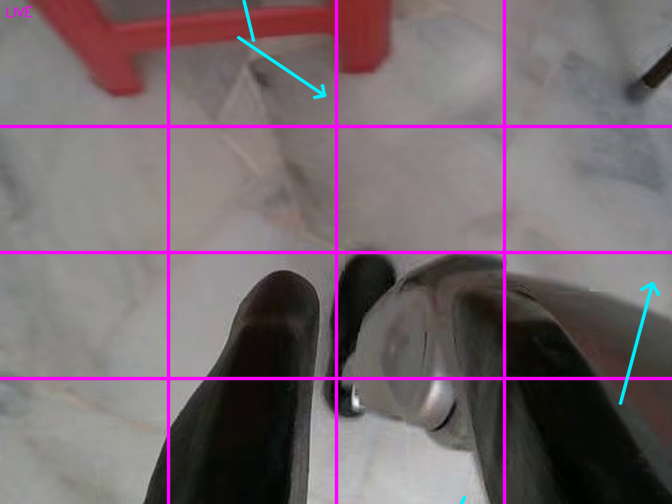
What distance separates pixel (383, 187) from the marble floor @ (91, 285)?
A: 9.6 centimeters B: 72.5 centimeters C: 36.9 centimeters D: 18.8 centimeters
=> C: 36.9 centimeters
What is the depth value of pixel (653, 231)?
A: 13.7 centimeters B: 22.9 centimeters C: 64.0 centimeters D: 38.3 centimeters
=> C: 64.0 centimeters
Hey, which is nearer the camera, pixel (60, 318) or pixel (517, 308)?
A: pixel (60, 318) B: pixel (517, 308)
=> B: pixel (517, 308)
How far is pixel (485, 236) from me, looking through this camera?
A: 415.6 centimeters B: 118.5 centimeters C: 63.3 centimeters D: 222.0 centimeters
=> C: 63.3 centimeters
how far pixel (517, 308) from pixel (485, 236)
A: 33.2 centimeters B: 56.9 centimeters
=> B: 56.9 centimeters
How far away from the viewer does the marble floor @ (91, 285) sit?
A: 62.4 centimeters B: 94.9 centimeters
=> A: 62.4 centimeters
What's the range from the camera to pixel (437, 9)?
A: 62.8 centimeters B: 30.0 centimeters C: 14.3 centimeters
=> A: 62.8 centimeters
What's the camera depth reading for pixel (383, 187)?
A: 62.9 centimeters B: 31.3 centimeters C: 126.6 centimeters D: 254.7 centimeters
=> A: 62.9 centimeters
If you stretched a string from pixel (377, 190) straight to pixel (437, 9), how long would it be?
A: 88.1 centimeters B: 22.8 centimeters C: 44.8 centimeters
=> B: 22.8 centimeters
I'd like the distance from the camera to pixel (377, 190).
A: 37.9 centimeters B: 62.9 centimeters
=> B: 62.9 centimeters
